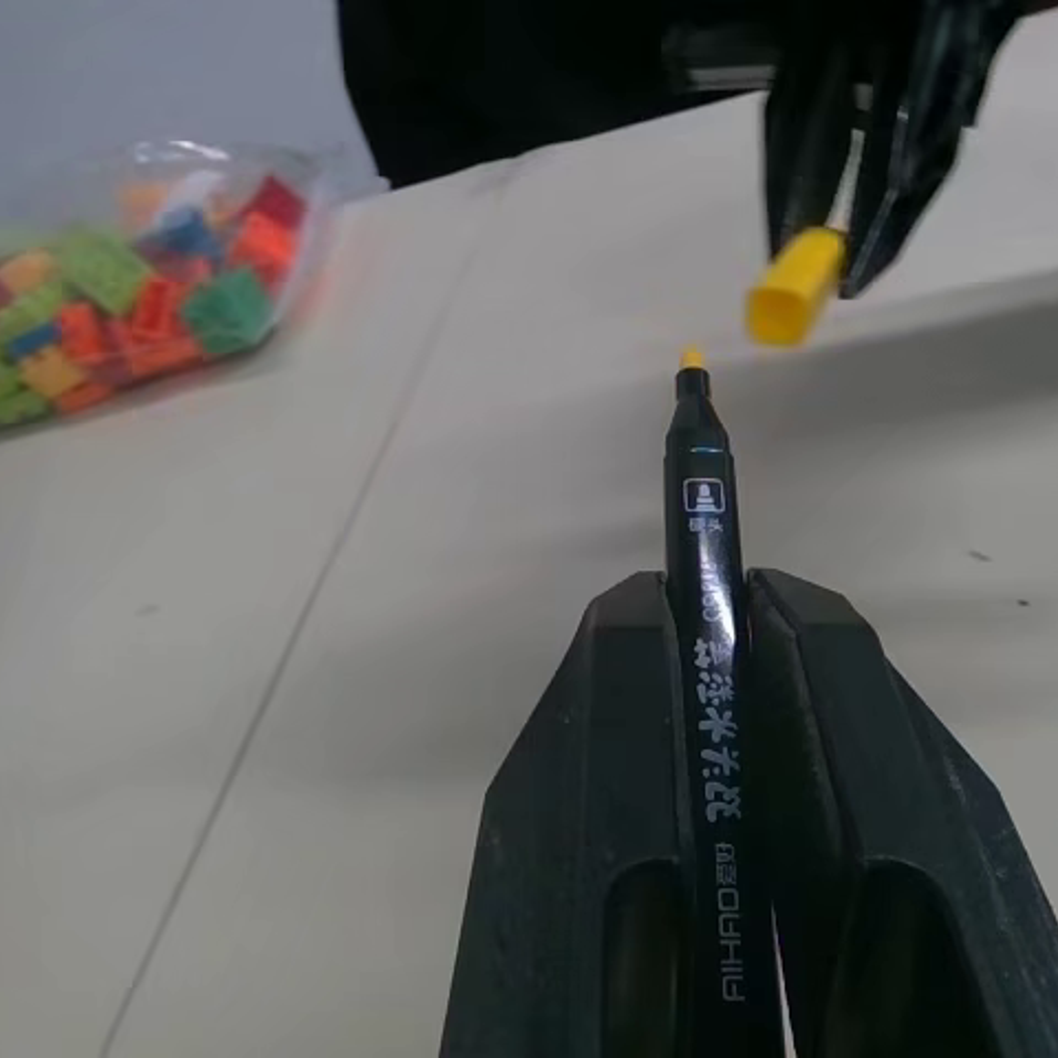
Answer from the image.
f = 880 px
What's the grasp width for the cap?
Answer: 11 mm
Of the black marker and the cap, which lies nearer to the camera?
a. the cap b. the black marker
Answer: b.
